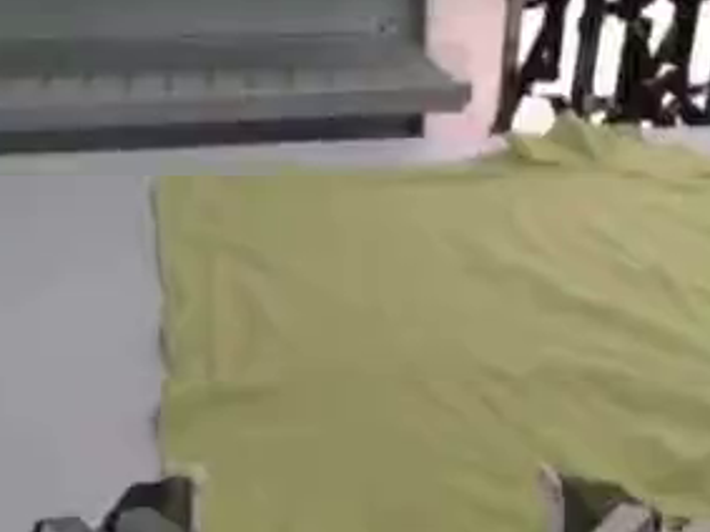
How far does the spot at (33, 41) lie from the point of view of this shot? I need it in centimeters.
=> 137.9 centimetres
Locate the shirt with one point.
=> (573, 327)
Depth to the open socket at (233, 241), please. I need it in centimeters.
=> I can't spot any open socket.
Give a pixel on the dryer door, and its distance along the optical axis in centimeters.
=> I can't tell, because I don't see any dryer door.
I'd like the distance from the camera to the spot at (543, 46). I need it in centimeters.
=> 143.6 centimetres
